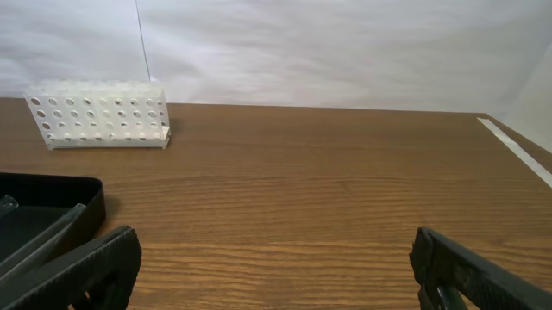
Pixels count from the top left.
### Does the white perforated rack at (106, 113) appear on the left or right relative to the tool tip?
left

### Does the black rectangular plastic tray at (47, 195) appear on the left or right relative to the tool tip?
left

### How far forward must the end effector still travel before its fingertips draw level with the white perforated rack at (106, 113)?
30.1 cm

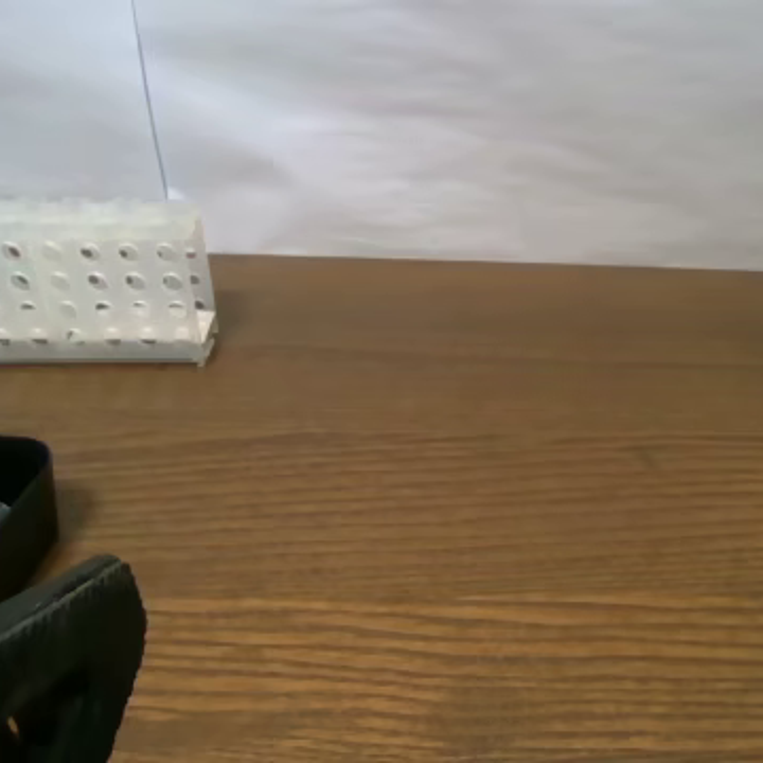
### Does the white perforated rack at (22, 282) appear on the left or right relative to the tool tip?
left

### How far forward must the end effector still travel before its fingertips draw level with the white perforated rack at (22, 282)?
29.6 cm

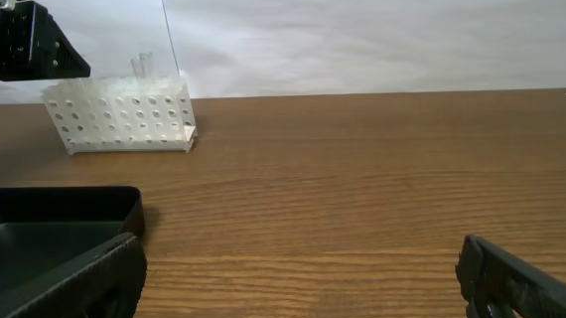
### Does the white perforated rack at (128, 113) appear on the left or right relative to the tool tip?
left

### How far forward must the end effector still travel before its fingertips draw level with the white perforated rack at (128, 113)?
30.9 cm

